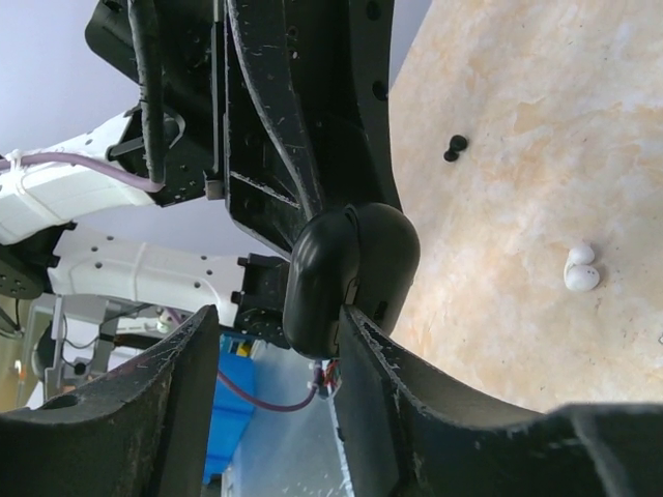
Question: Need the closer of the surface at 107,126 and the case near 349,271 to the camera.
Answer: the case near 349,271

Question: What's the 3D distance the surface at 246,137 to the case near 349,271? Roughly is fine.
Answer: 4 inches

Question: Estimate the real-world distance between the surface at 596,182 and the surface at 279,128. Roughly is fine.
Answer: 9 inches

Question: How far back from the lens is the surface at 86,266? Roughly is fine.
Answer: 17 inches

